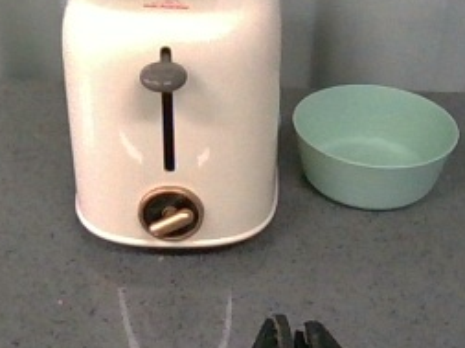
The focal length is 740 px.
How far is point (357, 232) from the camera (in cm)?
50.5
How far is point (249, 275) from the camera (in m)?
0.467
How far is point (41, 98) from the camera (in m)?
0.675
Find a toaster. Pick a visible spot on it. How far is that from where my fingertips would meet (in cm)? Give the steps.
Where the fingertips would meet: at (285, 345), depth ≈ 10.2 cm
Toaster: at (171, 69), depth ≈ 38.2 cm
Forward = object depth − fingertip depth = 38.2 − 10.2 = 28.0 cm
Right of the fingertips ≈ -3.5 cm
Down from the fingertips ≈ -8.4 cm
Total distance = √(forward² + right² + down²) = √(28.0² + (-3.5)² + (-8.4)²) = 29.4 cm
